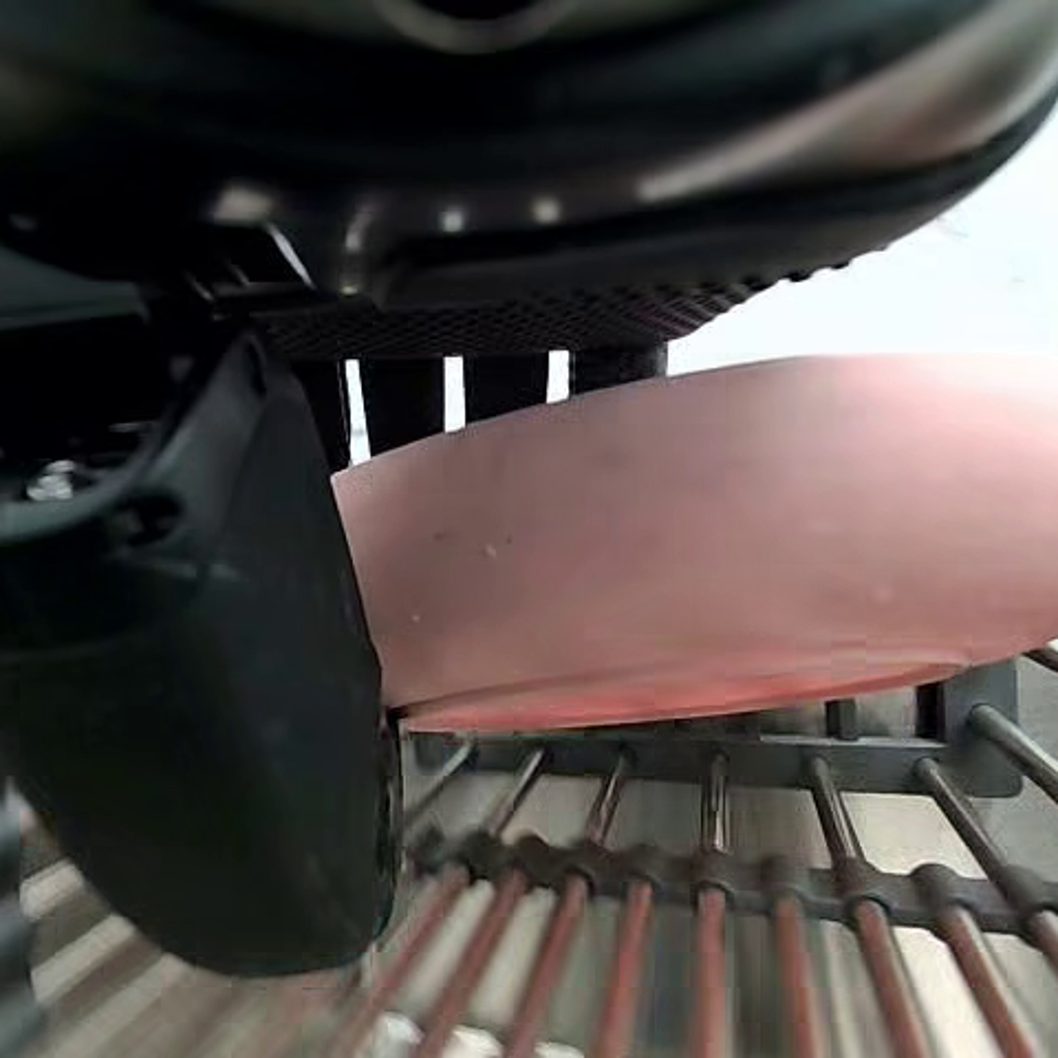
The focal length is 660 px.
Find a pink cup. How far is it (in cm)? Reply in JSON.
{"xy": [730, 530], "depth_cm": 9.1}
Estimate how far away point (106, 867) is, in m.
0.06
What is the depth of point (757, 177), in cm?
5.1
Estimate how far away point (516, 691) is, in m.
0.10
